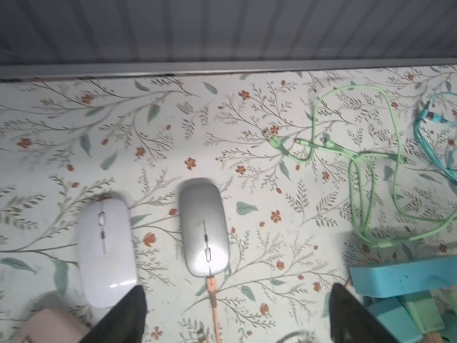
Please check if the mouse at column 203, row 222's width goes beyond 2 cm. yes
